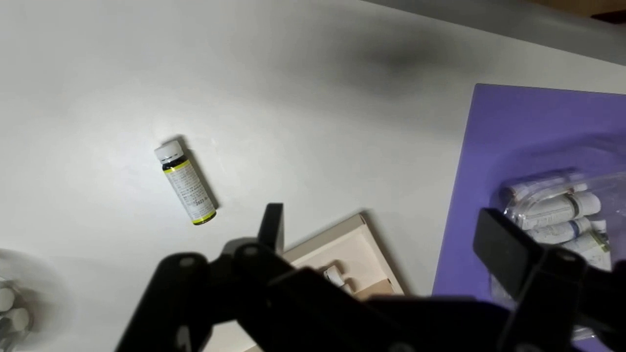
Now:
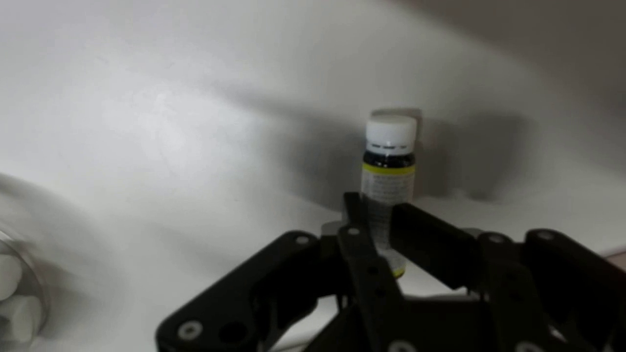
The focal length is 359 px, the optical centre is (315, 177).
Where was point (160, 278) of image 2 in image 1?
[89, 286]
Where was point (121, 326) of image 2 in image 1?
[74, 317]
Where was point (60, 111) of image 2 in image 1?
[18, 212]
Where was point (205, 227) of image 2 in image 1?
[105, 254]
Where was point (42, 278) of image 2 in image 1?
[26, 298]
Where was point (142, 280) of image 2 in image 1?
[79, 289]
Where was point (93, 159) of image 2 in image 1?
[39, 232]
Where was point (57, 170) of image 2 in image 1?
[22, 240]
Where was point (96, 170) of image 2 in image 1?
[41, 236]
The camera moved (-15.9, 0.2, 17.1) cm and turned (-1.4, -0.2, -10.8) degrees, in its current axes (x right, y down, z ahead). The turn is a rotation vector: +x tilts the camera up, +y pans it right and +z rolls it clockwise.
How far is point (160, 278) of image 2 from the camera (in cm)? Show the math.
Match in image 1: (89, 286)
Lens distortion: small
With the camera's turn undone = (89, 286) rotated by (1.4, 0.2, 10.8) degrees = (77, 233)
Parallax in x = 77 - 160 = -83 px
Pixels from centre = 77 - 315 = -238 px
Depth = (focal length * move right - pixels from centre * move ahead) / parallax = (359 * (-15.9) - (-238) * 17.1) / (-83) = (-5708.1 - (-4069.8)) / (-83) = -1638.3 / (-83) = 19.7 cm
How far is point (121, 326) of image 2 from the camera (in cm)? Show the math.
Match in image 1: (74, 317)
Lens distortion: small
With the camera's turn undone = (74, 317) rotated by (1.4, 0.2, 10.8) degrees = (57, 260)
Parallax in y = 260 - 326 = -66 px
Pixels from centre = 260 - 177 = 83 px
Depth = (focal length * move down - pixels from centre * move ahead) / parallax = (359 * 0.2 - 83 * 17.1) / (-66) = (71.8 - 1419.3) / (-66) = -1347.5 / (-66) = 20.4 cm
